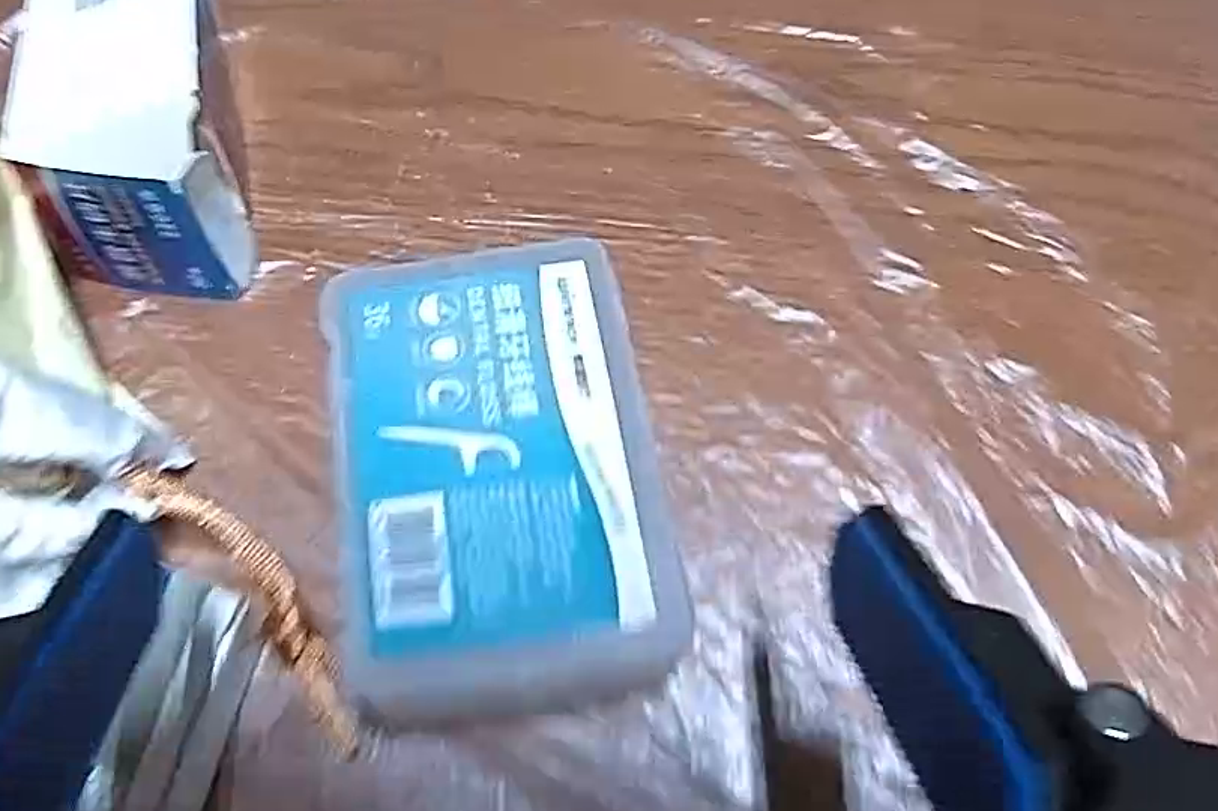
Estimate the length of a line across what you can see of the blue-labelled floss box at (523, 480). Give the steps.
Actual size ≈ 5.2 cm
Endpoints: (336, 507), (657, 462)
Size in pixels = sqrt((657 - 336)^2 + (507 - 462)^2) = 324 px
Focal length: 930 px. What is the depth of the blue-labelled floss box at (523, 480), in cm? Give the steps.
Distance from the camera = focal length * actual size / size in pixels = 930 * 5.2 / 324 = 14.9 cm
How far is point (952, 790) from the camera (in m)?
0.073
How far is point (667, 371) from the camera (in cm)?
18.3
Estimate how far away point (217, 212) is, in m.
0.187
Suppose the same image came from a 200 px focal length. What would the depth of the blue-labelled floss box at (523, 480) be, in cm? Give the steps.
Distance from the camera = focal length * actual size / size in pixels = 200 * 5.2 / 324 = 3.2 cm
